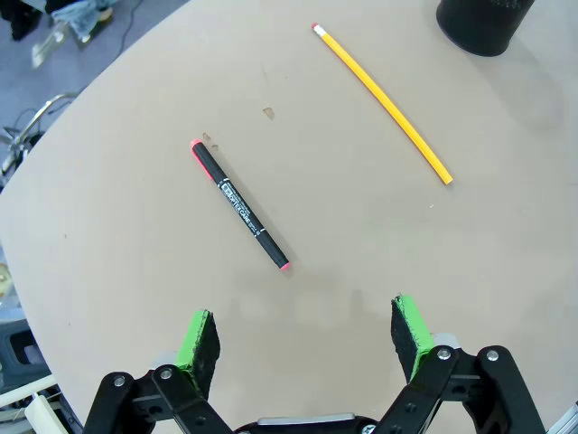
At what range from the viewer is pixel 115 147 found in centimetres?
29.6

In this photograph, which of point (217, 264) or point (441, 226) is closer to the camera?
point (441, 226)

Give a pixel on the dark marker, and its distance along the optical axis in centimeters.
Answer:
[239,204], 25.4 centimeters

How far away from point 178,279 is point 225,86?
0.179 metres

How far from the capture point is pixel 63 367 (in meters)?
0.283

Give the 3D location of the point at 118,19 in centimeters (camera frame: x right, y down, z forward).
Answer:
(-99.1, -117.8, 147.6)

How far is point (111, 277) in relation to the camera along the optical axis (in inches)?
11.05

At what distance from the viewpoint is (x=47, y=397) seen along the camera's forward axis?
118.7 centimetres

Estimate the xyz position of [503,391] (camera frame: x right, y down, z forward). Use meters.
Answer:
(0.062, 0.049, 0.070)

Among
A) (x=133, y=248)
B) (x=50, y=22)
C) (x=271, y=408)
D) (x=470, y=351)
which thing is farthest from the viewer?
(x=50, y=22)

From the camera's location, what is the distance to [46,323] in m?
0.292

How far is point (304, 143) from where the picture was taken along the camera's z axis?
26.2 cm

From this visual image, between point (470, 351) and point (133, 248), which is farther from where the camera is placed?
point (133, 248)

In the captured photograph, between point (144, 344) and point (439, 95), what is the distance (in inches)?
13.52

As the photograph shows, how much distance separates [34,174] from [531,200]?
0.531m

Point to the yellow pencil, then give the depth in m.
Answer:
[381,101], 0.250 m

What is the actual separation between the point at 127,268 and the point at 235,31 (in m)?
0.254

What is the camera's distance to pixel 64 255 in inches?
11.61

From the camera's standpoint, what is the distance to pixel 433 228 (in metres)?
0.236
